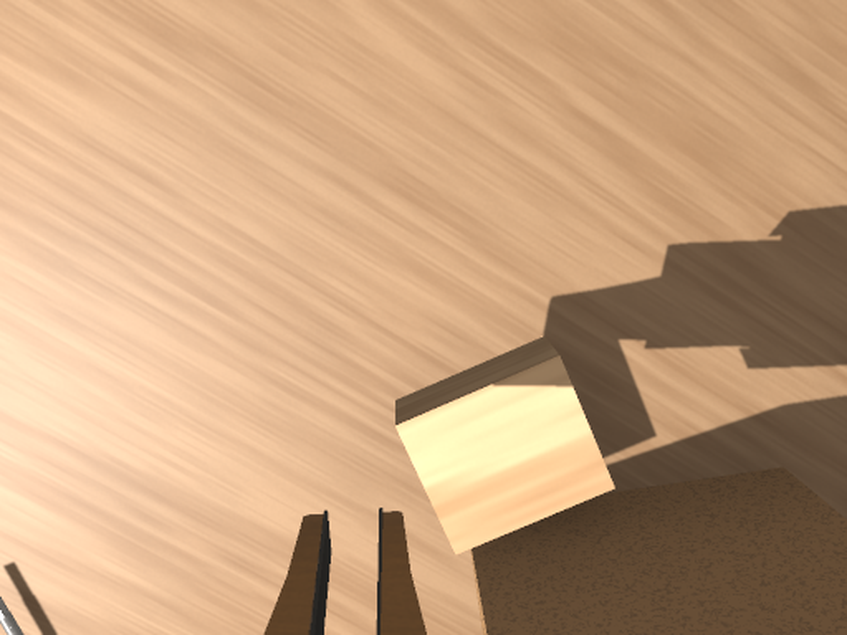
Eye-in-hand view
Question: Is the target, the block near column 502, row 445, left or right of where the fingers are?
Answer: Right.

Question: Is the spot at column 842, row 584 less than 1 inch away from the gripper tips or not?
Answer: Nope.

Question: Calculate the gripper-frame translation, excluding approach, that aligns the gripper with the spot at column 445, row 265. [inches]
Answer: Right: 0.8 inches, up: 0.6 inches.

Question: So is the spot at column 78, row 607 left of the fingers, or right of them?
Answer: Left.

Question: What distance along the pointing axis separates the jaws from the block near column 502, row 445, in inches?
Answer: 1.8 inches.

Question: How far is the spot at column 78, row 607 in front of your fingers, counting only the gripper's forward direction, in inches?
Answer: 2.0 inches.

